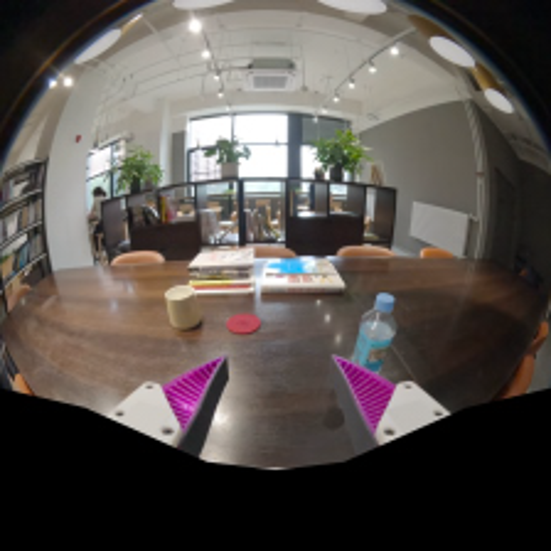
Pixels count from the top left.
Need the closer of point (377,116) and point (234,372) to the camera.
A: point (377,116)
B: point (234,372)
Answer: B
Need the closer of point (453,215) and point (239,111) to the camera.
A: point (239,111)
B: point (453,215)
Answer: B
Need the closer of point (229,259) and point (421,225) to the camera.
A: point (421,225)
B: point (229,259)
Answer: B
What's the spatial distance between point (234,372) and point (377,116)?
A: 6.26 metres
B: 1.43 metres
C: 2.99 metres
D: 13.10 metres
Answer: A
